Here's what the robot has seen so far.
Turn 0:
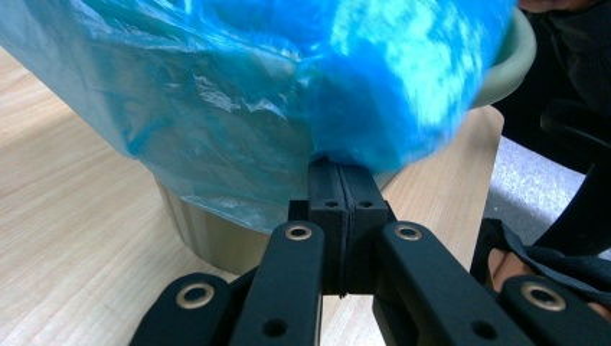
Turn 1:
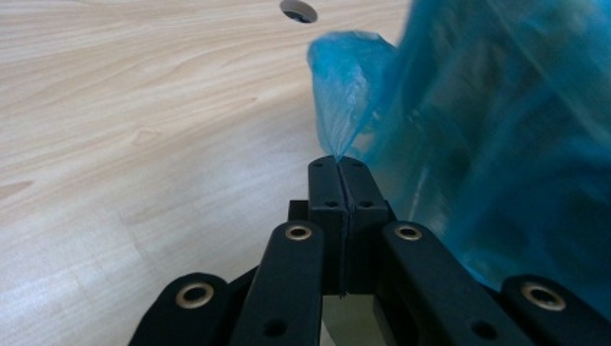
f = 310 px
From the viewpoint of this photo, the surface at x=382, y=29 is 43.4 centimetres away.
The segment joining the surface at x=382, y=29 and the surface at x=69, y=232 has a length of 42.5 centimetres.
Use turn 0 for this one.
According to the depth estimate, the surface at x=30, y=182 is 24.8 centimetres from the camera.
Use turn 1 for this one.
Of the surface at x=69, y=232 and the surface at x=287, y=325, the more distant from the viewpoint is the surface at x=69, y=232.
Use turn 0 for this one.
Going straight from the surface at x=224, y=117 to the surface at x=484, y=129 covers 44.8 centimetres.
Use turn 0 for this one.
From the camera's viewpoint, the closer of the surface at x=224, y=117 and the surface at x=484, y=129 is the surface at x=224, y=117.
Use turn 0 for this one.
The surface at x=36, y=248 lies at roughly 21.9 centimetres from the camera.
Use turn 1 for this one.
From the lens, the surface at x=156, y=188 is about 21.6 centimetres away.
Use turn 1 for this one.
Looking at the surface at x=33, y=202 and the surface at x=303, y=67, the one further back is the surface at x=303, y=67.
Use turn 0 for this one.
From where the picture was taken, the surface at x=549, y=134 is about 38.8 centimetres away.
